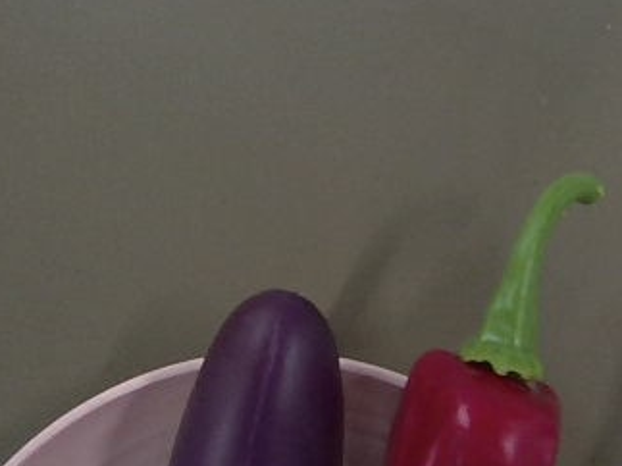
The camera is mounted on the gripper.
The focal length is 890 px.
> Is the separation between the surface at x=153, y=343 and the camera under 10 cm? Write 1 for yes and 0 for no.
0
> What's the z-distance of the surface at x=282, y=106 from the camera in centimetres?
From the lens, the surface at x=282, y=106 is about 27 cm away.
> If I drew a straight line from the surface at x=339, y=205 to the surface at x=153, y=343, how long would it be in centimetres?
distance from the surface at x=339, y=205 to the surface at x=153, y=343 is roughly 7 cm
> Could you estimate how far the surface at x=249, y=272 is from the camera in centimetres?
The image puts the surface at x=249, y=272 at a depth of 27 cm.
